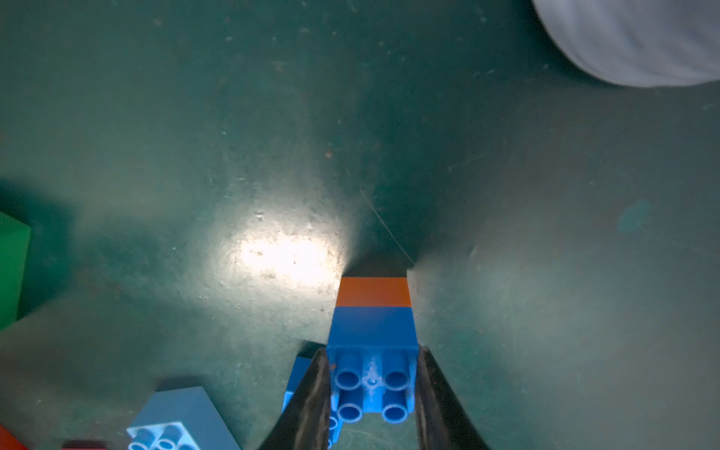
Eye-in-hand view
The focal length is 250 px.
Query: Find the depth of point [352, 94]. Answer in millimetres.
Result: 93 mm.
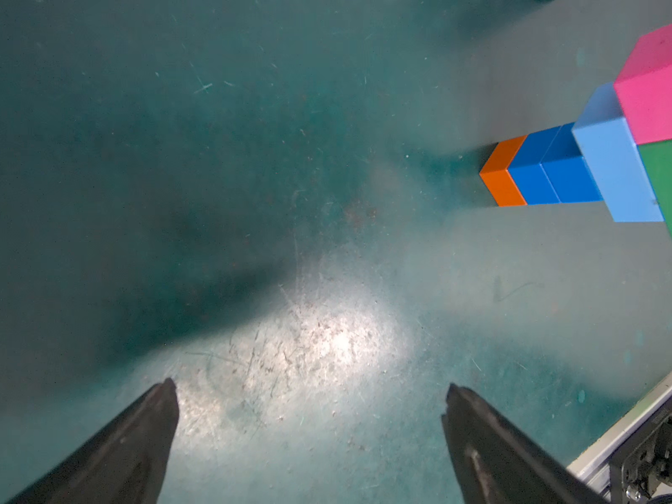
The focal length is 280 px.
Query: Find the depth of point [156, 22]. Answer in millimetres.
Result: 108 mm.
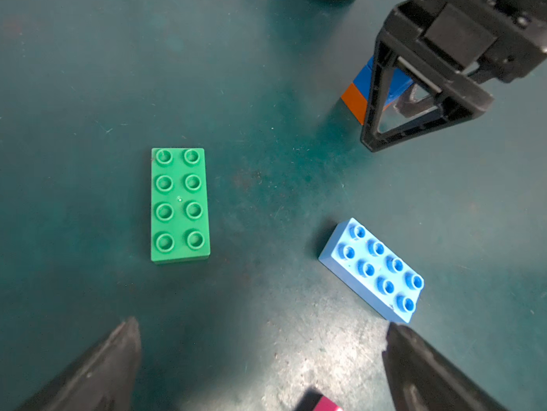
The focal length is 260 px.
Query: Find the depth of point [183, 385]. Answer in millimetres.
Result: 141 mm.
